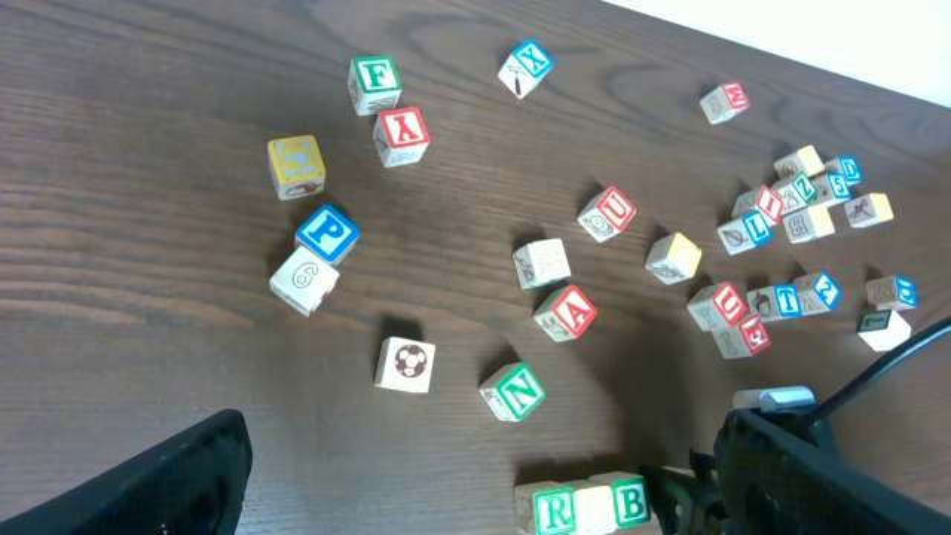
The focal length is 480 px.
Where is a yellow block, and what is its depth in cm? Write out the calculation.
Pixel: (294, 158)
Edges: (273, 163), (320, 156)
Span in the image = √((320 − 273)² + (163 − 156)²) = 48 px
Actual span ≈ 2.9 cm
Depth = focal length × actual span / span in the image = 480 × 2.9 / 48 = 29.0 cm
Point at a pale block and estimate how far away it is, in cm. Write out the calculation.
Pixel: (407, 355)
Edges: (379, 360), (431, 370)
Span in the image = √((431 − 379)² + (370 − 360)²) = 53 px
Actual span ≈ 3.3 cm
Depth = focal length × actual span / span in the image = 480 × 3.3 / 53 = 29.9 cm
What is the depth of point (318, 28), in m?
0.377
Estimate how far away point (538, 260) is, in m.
0.359
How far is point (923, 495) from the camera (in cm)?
48.4
